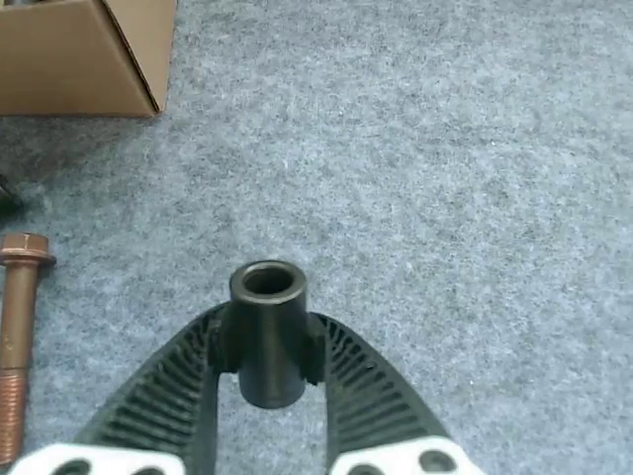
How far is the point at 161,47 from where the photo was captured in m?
0.186

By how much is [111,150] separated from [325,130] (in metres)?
0.086

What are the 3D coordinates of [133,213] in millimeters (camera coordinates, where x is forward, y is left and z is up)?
(172, 67, 6)

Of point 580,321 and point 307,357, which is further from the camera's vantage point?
point 580,321

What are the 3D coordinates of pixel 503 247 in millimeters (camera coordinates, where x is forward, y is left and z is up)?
(171, -73, -7)

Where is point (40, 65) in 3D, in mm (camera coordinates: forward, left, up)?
(153, 92, 55)

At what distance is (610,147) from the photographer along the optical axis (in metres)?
0.186

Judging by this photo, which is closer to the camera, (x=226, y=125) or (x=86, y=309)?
(x=86, y=309)

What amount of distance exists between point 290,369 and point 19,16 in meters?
0.127

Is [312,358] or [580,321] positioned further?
[580,321]

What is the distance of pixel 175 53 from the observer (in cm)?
19.8

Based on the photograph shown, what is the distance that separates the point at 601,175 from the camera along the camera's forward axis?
0.596 ft

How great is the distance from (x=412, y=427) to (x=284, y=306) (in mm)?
37

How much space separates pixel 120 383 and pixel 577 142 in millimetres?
197

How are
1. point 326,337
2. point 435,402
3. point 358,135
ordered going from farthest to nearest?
point 358,135 > point 435,402 > point 326,337

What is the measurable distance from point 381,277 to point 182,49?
0.130 metres

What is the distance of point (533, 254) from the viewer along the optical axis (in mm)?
170

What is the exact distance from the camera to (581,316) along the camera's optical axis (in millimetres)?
163

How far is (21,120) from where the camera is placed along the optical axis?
184 millimetres

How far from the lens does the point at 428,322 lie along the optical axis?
162mm

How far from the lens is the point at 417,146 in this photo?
0.184 m

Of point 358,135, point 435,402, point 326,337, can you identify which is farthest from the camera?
point 358,135

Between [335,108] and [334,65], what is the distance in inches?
0.84
